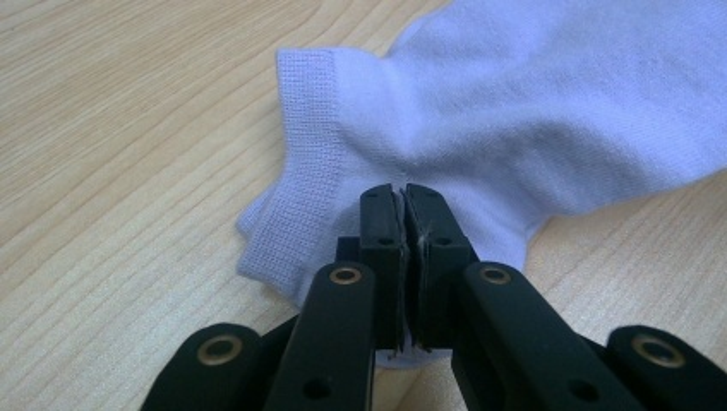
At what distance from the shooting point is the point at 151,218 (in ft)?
0.387

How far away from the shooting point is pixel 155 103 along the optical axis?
0.447 feet

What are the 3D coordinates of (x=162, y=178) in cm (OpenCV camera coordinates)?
(-6.7, -0.9, 12.4)

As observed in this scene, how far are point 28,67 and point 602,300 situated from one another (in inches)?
8.59

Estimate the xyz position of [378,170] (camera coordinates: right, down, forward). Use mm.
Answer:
(4, -9, 99)

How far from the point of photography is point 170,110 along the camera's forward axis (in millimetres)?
135

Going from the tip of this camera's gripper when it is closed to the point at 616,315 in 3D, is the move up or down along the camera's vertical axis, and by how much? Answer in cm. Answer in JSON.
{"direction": "down", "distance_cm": 2.4}

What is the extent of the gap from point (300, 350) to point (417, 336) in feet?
0.107

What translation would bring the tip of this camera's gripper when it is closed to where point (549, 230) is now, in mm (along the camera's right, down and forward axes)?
(48, 0, 2)

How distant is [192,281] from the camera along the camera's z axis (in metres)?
0.110

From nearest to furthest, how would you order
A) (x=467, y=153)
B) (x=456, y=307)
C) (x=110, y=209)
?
1. (x=456, y=307)
2. (x=467, y=153)
3. (x=110, y=209)

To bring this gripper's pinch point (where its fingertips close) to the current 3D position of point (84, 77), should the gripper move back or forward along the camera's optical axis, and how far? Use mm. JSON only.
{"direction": "forward", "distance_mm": 28}

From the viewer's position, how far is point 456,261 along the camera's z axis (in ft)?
0.244

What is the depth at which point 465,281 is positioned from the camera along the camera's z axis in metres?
0.068

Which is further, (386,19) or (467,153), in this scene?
(386,19)

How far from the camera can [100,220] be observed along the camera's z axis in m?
0.118

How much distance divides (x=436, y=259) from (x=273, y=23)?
5.01 inches

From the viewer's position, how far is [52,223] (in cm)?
11.8

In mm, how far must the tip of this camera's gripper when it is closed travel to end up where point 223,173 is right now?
60

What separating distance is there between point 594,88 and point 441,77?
0.039 m

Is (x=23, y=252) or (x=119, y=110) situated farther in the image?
(x=119, y=110)

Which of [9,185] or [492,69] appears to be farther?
[9,185]

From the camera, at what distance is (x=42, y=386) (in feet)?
0.325

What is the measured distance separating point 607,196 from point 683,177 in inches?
0.61

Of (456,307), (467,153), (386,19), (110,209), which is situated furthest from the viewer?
(386,19)

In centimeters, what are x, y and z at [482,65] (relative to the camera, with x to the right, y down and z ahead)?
(3.3, -3.9, 10.3)

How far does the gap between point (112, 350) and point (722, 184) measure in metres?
0.194
